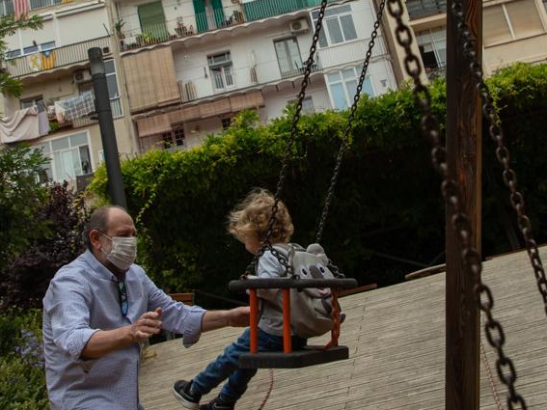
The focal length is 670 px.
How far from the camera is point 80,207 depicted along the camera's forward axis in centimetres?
1720

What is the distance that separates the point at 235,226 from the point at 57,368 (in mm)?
1550

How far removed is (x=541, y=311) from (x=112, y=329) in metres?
5.69

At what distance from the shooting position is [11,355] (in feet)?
33.0

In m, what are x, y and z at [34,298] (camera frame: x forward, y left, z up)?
(15.91, 5.51, -2.13)

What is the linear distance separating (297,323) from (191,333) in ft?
2.22

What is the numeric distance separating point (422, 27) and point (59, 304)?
27.8 meters

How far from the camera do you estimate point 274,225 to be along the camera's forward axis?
425cm

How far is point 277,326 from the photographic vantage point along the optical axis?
378cm

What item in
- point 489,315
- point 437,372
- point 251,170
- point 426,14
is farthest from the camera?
point 426,14

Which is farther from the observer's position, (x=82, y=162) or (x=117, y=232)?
(x=82, y=162)

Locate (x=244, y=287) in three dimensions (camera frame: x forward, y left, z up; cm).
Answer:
(323, 14, -38)

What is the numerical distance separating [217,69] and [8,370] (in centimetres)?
2379

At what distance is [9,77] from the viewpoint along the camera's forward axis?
1140cm

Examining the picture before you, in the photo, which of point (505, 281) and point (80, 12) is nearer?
point (505, 281)

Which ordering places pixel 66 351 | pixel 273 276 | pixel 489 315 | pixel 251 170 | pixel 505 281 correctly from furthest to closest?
1. pixel 251 170
2. pixel 505 281
3. pixel 273 276
4. pixel 66 351
5. pixel 489 315

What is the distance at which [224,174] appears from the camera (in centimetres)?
1575

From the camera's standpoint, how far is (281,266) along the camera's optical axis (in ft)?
13.1

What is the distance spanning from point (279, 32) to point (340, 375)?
25675 mm

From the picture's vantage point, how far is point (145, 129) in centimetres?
2996

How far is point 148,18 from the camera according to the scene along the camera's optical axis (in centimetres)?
3172

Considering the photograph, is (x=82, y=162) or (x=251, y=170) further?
(x=82, y=162)

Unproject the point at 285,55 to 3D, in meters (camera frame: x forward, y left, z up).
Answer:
(30.72, -0.54, 6.96)
